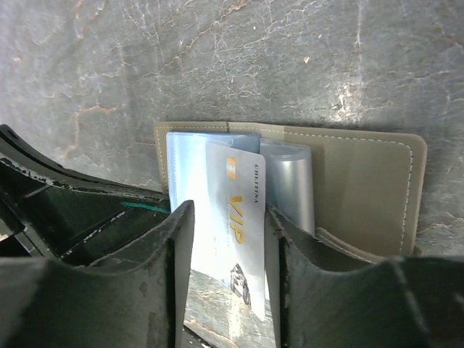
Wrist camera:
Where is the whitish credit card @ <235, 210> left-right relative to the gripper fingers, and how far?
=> Right 5 millimetres.
